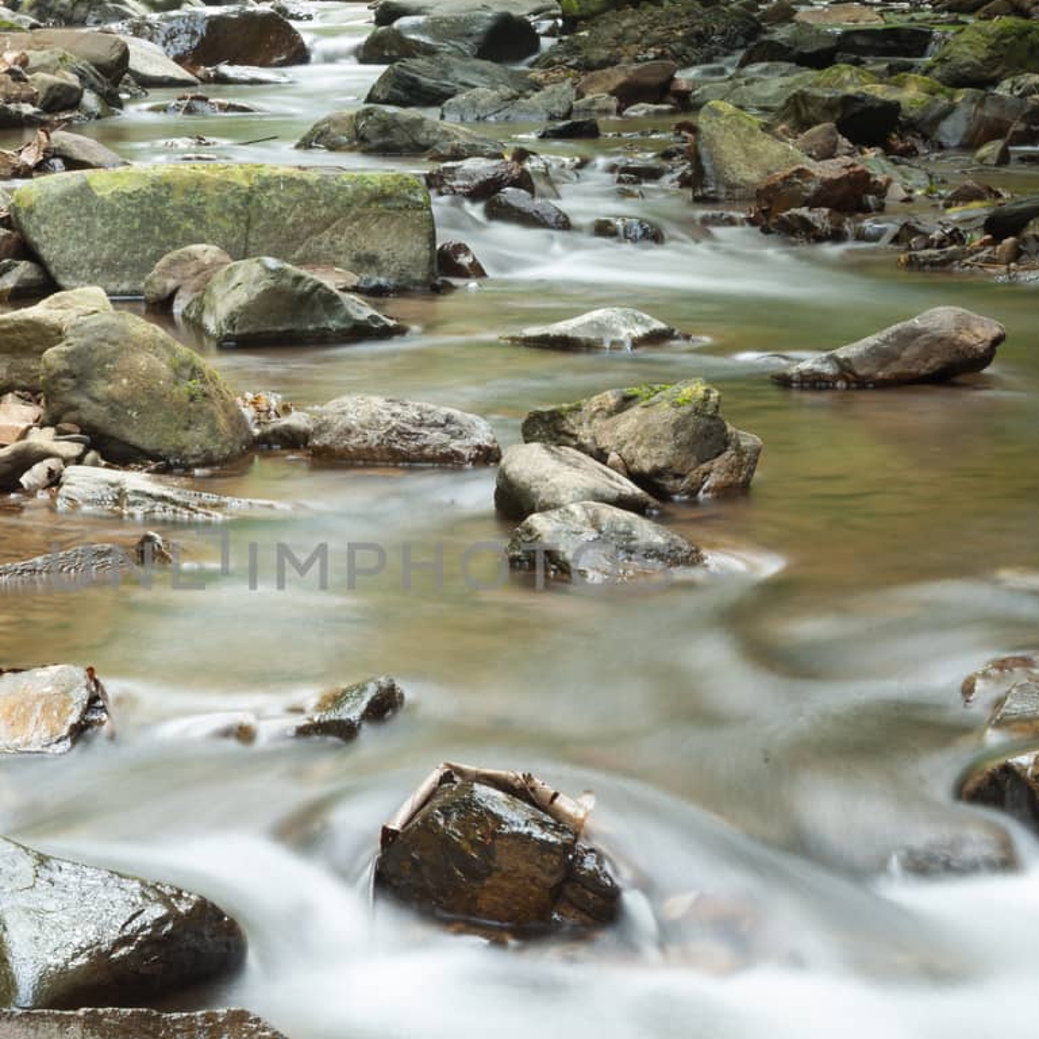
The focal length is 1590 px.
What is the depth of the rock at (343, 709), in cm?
330.5
